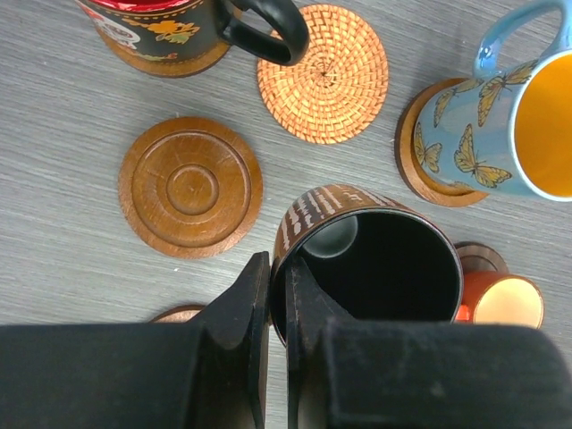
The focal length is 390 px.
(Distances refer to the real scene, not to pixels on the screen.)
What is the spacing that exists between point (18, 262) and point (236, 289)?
0.877ft

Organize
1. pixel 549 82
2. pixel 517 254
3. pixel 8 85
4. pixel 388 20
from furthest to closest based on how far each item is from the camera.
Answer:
pixel 517 254 → pixel 388 20 → pixel 8 85 → pixel 549 82

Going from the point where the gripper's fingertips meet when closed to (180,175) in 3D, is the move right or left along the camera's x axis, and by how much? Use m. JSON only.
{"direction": "left", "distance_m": 0.076}

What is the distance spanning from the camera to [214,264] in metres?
0.319

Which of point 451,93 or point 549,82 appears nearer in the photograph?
point 549,82

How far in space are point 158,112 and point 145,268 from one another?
0.406ft

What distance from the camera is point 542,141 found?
0.274 m

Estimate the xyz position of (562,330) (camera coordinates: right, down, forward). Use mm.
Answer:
(282, 118, 392)

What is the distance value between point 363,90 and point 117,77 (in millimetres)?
191

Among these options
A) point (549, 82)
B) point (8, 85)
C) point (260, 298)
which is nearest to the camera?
point (260, 298)

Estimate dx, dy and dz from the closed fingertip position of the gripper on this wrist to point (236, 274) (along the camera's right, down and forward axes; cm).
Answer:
(-3.7, 3.2, 17.4)

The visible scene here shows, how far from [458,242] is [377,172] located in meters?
0.104

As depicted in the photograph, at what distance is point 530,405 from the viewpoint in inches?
1.17

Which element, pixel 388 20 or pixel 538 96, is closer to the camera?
pixel 538 96

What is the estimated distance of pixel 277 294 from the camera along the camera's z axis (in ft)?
0.427

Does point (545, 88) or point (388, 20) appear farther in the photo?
point (388, 20)

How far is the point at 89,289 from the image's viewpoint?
303 millimetres

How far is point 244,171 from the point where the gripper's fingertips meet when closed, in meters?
0.165

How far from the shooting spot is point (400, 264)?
0.167 metres

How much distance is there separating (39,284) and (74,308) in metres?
0.032

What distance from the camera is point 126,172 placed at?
28.6 centimetres

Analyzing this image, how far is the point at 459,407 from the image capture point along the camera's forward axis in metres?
0.030

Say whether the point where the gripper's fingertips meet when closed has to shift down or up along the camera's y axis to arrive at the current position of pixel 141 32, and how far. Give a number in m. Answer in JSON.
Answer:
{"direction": "up", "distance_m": 0.115}

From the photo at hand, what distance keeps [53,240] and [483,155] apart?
0.312 metres

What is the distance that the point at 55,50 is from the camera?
0.905ft

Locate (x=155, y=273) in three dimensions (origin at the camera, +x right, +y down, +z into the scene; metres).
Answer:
(-0.105, 0.048, 0.311)

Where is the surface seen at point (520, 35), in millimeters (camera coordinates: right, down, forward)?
(207, -158, 339)
